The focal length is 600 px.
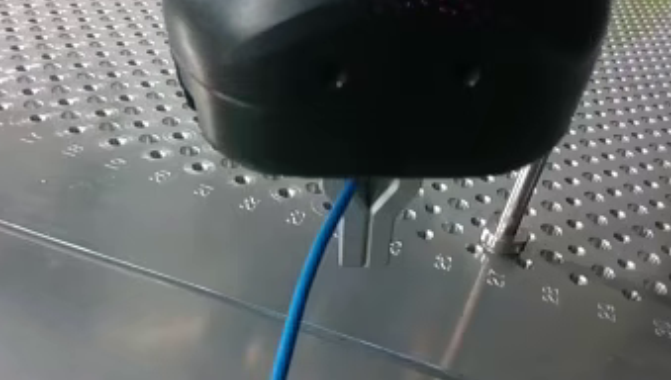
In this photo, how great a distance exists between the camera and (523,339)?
20.0cm

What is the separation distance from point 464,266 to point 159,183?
0.13 metres

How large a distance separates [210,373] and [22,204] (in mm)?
104

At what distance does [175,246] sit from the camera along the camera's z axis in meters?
0.21

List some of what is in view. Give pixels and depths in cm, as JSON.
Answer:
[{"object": "upright post", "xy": [515, 210], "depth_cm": 23.3}]

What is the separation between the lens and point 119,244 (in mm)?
208

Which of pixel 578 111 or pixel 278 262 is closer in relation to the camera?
pixel 278 262

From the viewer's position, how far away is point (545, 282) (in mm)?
228

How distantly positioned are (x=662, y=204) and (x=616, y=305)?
0.316 feet

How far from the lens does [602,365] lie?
7.70 inches

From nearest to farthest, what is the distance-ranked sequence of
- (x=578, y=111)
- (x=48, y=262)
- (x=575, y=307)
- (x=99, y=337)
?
(x=99, y=337)
(x=48, y=262)
(x=575, y=307)
(x=578, y=111)

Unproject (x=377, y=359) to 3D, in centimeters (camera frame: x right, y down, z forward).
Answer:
(1.3, 5.2, 18.2)

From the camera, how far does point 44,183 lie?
9.10 inches

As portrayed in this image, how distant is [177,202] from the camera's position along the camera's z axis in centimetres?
23.4

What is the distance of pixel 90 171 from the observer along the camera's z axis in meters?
0.24

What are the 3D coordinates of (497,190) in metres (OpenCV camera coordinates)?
(0.075, 0.001, 0.281)

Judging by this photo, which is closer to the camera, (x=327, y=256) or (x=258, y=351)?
(x=258, y=351)
